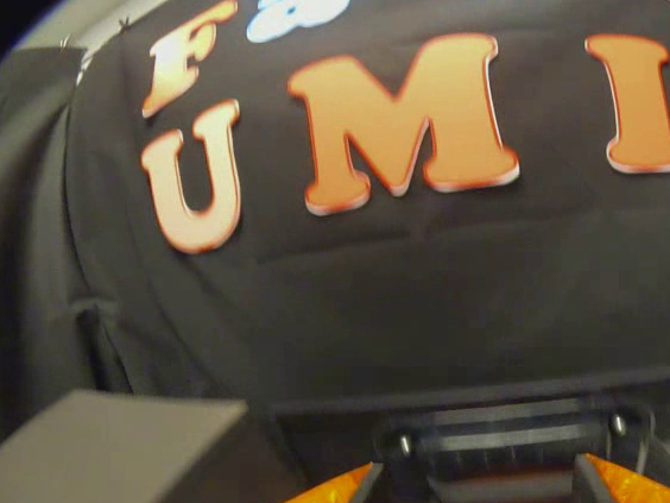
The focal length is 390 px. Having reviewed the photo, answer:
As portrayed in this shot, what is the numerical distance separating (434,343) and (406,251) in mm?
191

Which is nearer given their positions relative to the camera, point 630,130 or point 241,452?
point 241,452

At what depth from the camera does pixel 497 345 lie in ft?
1.993

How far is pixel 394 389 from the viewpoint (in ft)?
2.257

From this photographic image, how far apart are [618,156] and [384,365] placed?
1.962 ft

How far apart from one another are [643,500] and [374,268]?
60.6 centimetres

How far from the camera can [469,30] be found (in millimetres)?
572

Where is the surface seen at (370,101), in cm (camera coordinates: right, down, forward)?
(3.9, -29.8, 63.8)

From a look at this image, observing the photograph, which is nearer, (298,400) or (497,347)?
(497,347)

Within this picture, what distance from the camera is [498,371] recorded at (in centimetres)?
61.2

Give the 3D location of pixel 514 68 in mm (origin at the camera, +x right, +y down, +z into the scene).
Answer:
(263, -372, 548)

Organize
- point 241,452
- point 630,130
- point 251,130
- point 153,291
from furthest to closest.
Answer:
point 153,291, point 251,130, point 630,130, point 241,452

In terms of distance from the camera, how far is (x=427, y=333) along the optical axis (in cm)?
65.0

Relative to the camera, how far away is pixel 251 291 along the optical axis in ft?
2.529

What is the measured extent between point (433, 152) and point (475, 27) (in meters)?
0.295

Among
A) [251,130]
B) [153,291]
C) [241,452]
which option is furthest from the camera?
[153,291]

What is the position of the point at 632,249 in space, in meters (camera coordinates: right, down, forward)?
(0.481, -0.024, 0.509)

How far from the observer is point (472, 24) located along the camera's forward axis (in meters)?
0.571

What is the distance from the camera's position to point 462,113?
1.922 ft

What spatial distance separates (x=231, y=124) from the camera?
2.449 feet

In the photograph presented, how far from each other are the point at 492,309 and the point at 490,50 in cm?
52.5

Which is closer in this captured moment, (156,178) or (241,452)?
(241,452)

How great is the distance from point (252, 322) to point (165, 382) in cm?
43.4
